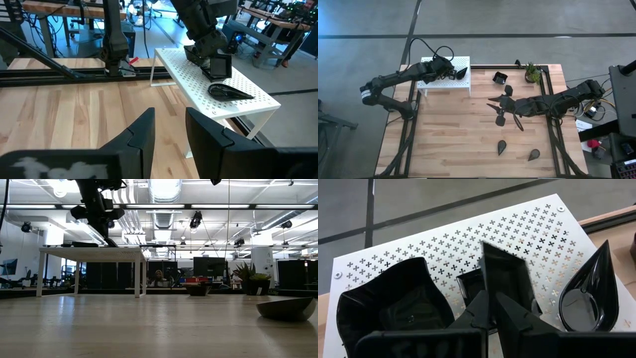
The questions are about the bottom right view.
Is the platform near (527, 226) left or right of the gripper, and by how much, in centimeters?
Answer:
Right 5.2cm
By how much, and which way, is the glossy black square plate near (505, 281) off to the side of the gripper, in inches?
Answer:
Right 0.6in
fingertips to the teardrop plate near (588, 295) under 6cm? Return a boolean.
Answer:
False
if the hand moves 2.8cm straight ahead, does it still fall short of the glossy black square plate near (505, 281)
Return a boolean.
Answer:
True
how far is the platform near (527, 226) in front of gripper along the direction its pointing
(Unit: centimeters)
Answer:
11.8cm
